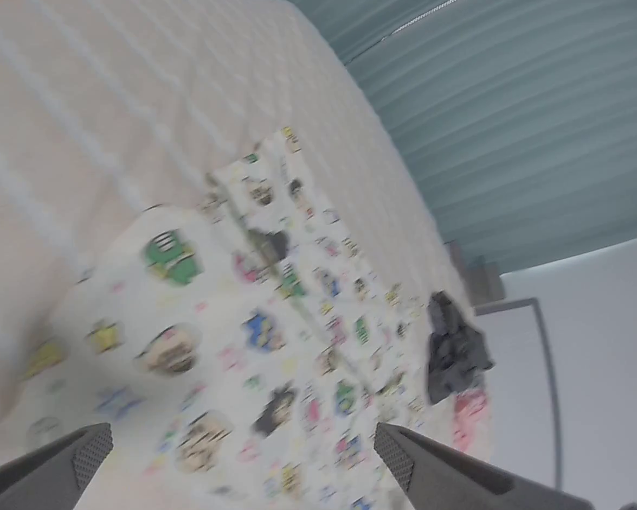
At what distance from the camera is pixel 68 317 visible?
0.432 feet

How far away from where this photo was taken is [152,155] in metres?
0.234

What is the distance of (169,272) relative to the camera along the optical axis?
0.663 feet

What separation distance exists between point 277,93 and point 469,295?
1842 mm

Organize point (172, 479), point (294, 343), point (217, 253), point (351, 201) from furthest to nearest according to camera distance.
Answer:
1. point (351, 201)
2. point (294, 343)
3. point (217, 253)
4. point (172, 479)

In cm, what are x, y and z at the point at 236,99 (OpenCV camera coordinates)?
(-11.1, -23.6, 38.4)

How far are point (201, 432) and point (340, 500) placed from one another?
252mm

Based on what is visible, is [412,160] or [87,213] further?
[412,160]

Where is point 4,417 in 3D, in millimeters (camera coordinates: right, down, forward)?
(-178, 93, 78)

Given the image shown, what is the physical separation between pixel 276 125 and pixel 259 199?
18.6cm

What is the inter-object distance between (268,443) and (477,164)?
1.749m

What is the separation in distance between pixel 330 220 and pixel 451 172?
1.419 meters

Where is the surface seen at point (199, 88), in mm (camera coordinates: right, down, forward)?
(-145, -229, 326)

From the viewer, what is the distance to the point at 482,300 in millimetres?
1816

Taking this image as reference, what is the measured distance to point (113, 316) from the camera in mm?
157

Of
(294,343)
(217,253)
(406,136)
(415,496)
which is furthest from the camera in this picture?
(406,136)

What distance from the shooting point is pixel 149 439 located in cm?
14.3

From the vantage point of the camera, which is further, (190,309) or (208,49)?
(208,49)

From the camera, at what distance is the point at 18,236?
11.8 centimetres

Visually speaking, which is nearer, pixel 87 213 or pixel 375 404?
pixel 87 213

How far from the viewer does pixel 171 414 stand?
16.2cm

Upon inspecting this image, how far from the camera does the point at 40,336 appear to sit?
0.370 feet

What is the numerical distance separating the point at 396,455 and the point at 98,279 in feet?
0.670
